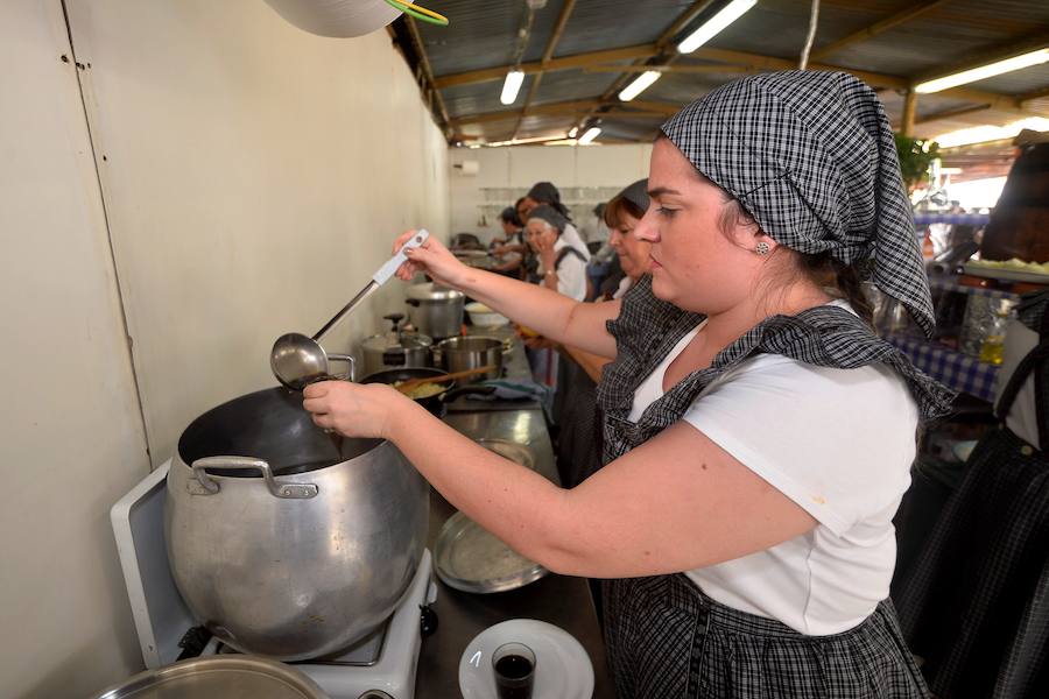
Prompt: Which one is farther, camera-wise: the large aluminum pot at pixel (290, 528) or the metal ladle?
Response: The metal ladle.

Prompt: How long is the metal ladle in actual size? Round it.
Response: Around 35 centimetres.

Prompt: How broad is the large aluminum pot at pixel (290, 528)? Round it.
Response: Around 35 centimetres.

